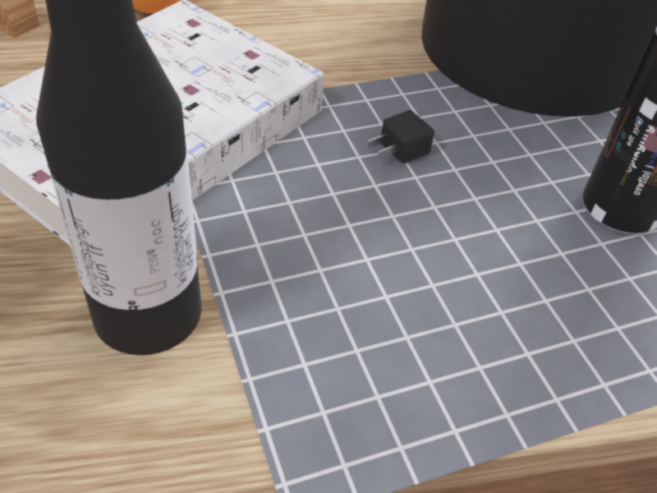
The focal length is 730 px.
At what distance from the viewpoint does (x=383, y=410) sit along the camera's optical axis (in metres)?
0.376

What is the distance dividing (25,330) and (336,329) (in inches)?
6.65

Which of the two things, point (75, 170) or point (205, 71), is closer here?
point (75, 170)

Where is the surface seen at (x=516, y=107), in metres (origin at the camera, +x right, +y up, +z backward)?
(0.145, 0.107, -0.559)

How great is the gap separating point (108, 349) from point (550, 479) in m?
0.851

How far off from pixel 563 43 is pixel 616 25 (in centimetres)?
3.6

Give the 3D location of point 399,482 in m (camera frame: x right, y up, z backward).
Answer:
(0.034, -0.114, -0.350)

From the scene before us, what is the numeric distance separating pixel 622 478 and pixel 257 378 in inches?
34.36

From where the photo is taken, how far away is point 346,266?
0.440m

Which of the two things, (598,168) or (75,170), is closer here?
(75,170)

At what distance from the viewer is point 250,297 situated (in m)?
0.420

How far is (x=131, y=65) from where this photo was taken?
27.7 centimetres

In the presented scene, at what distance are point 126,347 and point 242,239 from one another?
4.03 inches

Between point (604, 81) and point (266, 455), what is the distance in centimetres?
37.4

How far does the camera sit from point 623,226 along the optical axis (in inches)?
18.39

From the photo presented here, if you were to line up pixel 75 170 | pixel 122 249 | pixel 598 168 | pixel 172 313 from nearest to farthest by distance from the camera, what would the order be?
pixel 75 170 → pixel 122 249 → pixel 172 313 → pixel 598 168

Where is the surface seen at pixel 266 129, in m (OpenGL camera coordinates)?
(-0.042, 0.080, -0.496)

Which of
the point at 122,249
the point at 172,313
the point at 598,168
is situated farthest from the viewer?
the point at 598,168

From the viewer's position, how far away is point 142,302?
0.356 meters

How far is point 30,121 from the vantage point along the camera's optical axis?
46.1 cm

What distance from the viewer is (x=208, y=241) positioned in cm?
44.7

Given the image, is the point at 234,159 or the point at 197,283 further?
the point at 234,159

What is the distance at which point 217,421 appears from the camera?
14.38 inches
